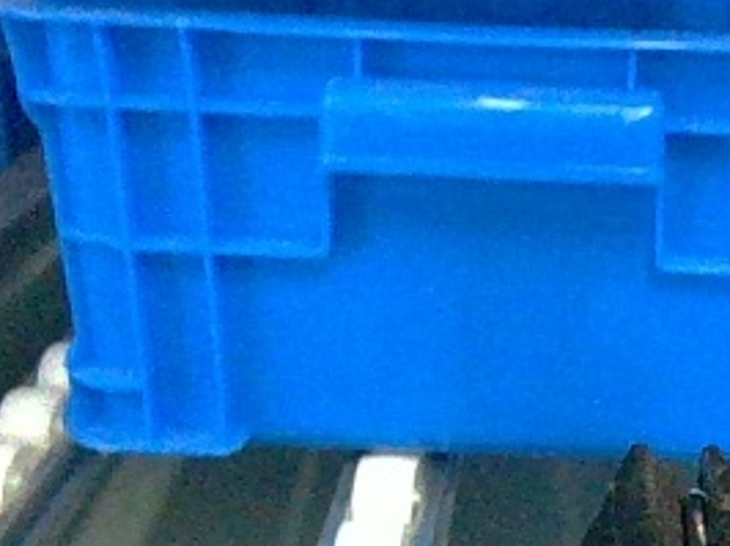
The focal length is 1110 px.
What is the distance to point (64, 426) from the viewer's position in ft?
1.428

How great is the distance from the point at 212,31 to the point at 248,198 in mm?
57

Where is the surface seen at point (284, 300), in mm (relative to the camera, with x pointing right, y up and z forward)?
(-27, -9, 394)

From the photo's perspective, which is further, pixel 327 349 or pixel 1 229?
pixel 1 229

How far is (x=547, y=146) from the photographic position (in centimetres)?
33.2

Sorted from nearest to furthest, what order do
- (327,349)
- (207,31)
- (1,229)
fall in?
(207,31)
(327,349)
(1,229)

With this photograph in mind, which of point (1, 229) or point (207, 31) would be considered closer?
point (207, 31)

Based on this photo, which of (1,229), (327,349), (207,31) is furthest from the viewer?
(1,229)

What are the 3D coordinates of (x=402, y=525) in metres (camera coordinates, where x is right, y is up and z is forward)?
(0.014, -0.087, 0.394)

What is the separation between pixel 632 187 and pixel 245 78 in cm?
12.6

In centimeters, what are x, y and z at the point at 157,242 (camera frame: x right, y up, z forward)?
(-6.7, 1.1, 38.7)

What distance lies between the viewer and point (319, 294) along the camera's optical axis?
1.282 feet

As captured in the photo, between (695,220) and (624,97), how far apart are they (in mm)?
52

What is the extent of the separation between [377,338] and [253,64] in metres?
0.106

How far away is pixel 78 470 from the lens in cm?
47.2

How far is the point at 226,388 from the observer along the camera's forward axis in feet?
1.349

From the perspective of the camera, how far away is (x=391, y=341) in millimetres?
396

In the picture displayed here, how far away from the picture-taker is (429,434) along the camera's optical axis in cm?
41.3

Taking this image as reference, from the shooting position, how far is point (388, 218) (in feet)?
1.216

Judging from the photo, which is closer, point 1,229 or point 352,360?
point 352,360

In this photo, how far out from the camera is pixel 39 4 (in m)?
0.367

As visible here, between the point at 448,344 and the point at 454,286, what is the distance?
24mm

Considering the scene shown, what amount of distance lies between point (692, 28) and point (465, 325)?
43.0 cm
